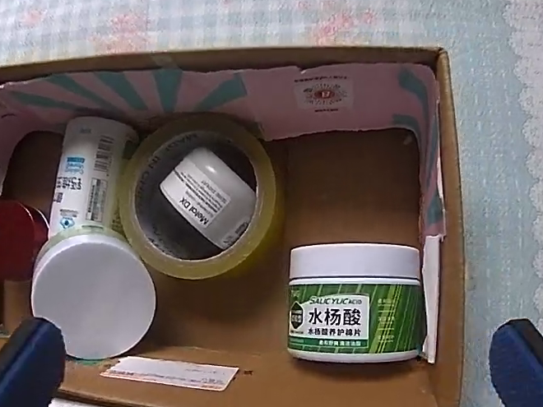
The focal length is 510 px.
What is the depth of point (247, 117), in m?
0.288
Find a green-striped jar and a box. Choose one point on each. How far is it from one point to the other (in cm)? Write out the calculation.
Green-striped jar: at (356, 296), depth ≈ 22.7 cm
Box: at (352, 185), depth ≈ 30.5 cm
Difference in the image plane ≈ 5.2 cm
Depth difference = 30.5 - 22.7 = 7.8 cm
Distance = √(difference in the image plane² + depth difference²) = √(5.2² + 7.8²) = 9.4 cm
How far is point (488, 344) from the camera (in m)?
0.271
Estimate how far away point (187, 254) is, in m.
0.287
